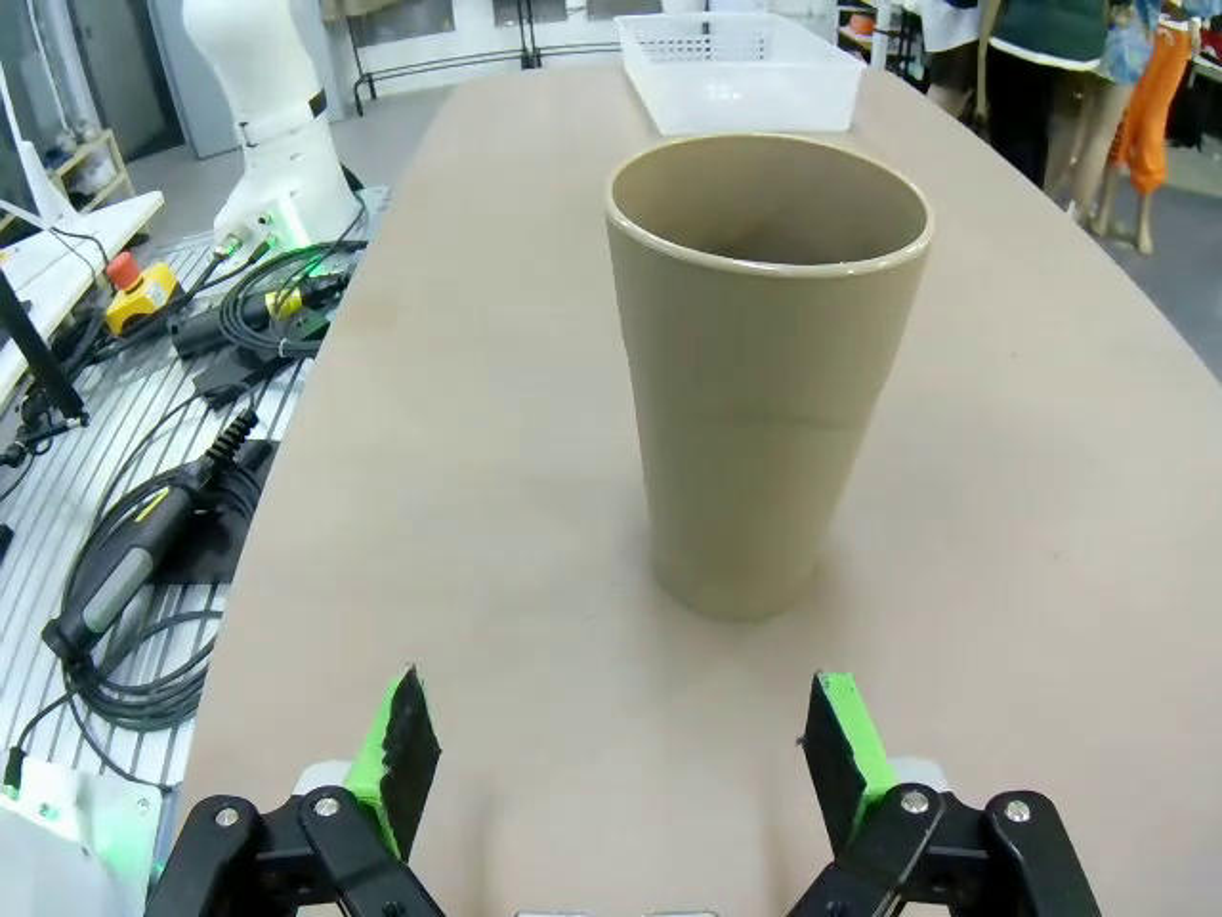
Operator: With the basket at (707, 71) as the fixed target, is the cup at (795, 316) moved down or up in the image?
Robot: Up.
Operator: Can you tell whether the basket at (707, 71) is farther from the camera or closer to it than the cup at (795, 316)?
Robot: Farther.
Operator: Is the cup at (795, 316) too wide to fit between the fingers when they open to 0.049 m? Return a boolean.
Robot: True
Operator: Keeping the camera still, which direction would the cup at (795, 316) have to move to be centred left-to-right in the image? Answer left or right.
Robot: Left.
